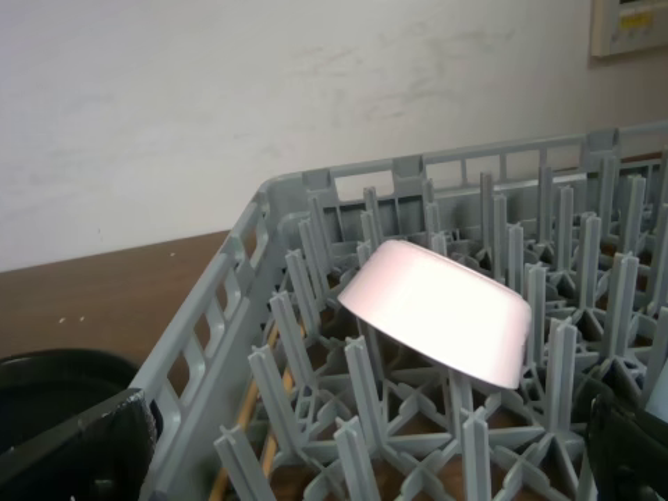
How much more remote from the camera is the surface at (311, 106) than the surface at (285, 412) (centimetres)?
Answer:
30.0
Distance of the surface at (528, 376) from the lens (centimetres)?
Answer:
30.2
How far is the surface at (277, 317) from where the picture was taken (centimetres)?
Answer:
29.8
